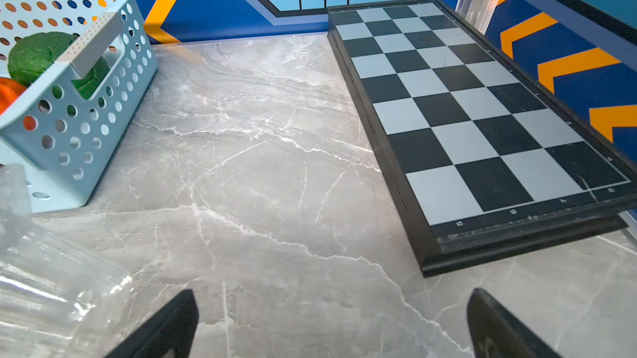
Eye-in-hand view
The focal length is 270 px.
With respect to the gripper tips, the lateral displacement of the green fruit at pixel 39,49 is 259 mm to the left.
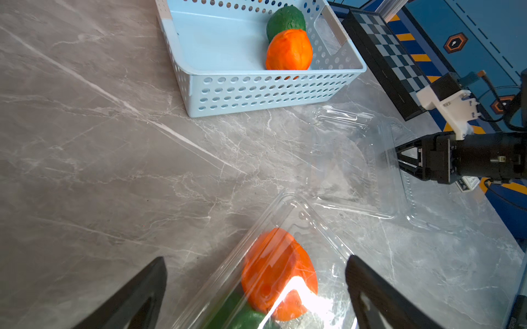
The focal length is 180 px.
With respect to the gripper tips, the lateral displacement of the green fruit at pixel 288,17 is 51 mm to the right.
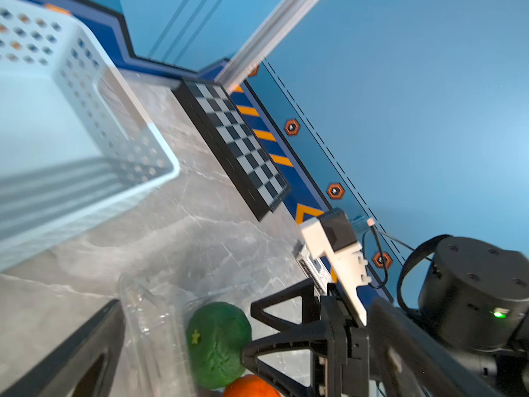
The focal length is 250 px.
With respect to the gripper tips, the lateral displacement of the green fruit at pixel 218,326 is 33 mm to the left.
